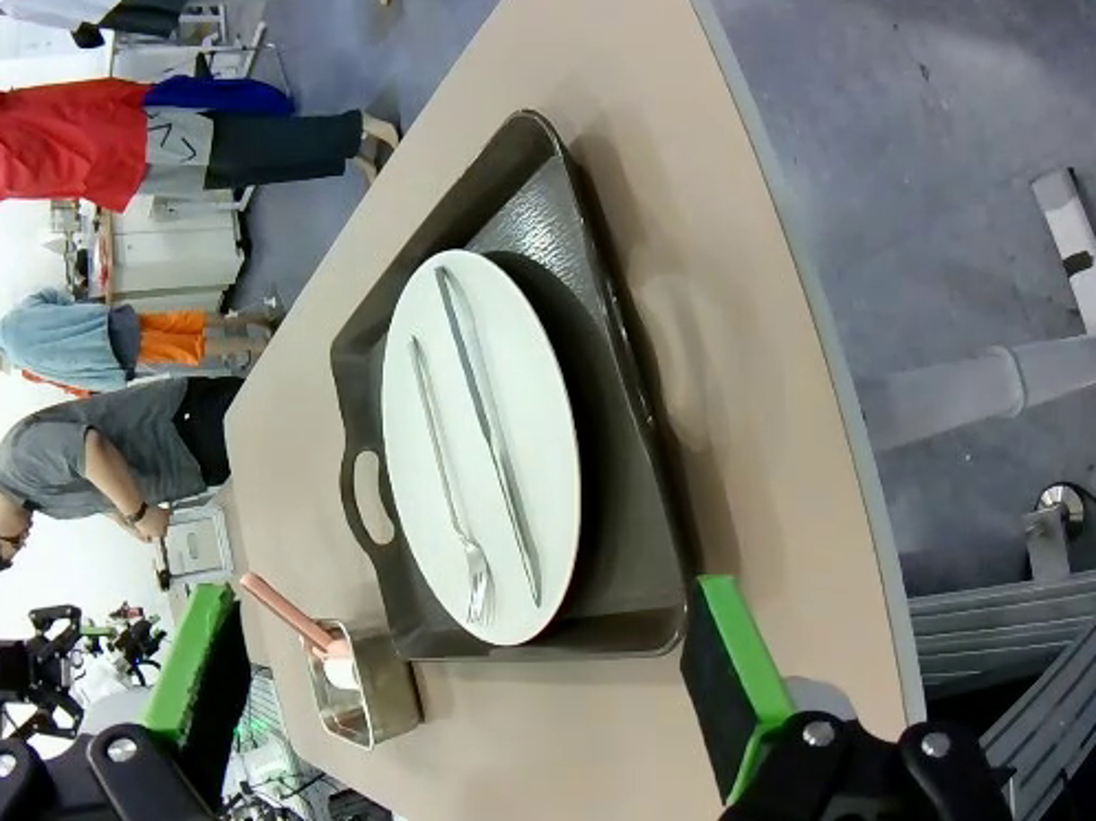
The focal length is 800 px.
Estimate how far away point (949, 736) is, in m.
0.087
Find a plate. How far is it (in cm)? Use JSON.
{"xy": [480, 445], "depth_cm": 51.7}
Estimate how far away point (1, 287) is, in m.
3.861
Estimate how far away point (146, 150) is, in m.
2.034
